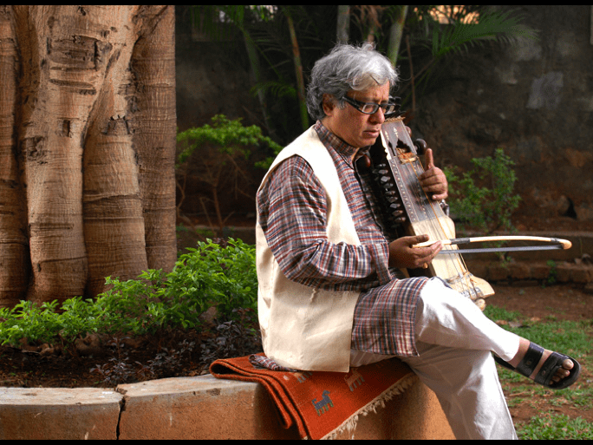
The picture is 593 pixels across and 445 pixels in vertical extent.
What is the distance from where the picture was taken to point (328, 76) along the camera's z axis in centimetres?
250

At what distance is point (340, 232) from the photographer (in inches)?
93.6

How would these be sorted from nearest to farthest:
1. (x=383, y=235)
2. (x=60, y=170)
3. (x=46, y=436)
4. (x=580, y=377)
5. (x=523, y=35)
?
(x=46, y=436) < (x=383, y=235) < (x=60, y=170) < (x=580, y=377) < (x=523, y=35)

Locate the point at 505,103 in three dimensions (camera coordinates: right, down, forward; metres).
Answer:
(2.89, -1.65, 8.16)

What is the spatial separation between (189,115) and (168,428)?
21.8 ft

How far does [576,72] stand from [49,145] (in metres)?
7.24

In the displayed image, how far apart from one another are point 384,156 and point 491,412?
3.87 feet

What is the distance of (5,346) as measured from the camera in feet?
9.49

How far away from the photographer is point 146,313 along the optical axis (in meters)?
2.96

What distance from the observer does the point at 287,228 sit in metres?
2.28

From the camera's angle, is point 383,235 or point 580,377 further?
point 580,377

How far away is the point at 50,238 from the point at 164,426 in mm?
1652

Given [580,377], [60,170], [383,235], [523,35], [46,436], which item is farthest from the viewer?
[523,35]

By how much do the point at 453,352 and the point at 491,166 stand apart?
5.00m

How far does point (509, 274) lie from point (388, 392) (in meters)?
5.04

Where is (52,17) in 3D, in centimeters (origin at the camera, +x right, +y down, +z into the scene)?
(-140, -117, 334)

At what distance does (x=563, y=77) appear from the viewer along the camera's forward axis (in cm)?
810

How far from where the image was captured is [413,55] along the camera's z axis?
8202 mm

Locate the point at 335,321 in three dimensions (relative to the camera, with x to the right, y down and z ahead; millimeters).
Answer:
(156, 392, 2325)

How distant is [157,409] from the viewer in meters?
2.24

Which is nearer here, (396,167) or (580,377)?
(396,167)

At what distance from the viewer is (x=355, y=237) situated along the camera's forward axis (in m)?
2.40

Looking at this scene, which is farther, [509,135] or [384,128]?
[509,135]
